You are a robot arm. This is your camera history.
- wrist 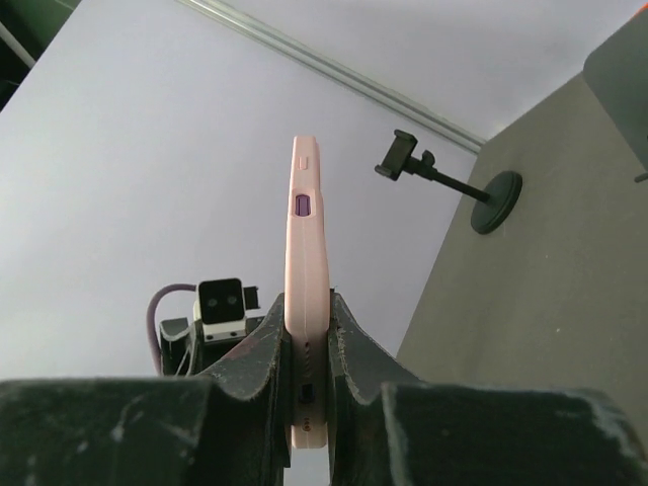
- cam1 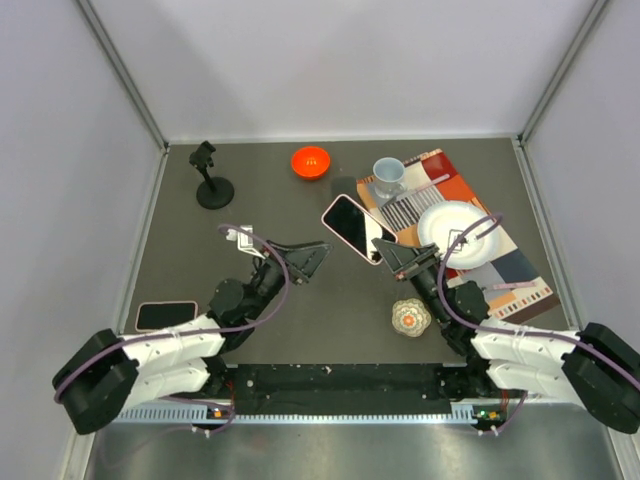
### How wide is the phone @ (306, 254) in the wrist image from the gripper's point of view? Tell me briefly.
Around 1.2 cm across.

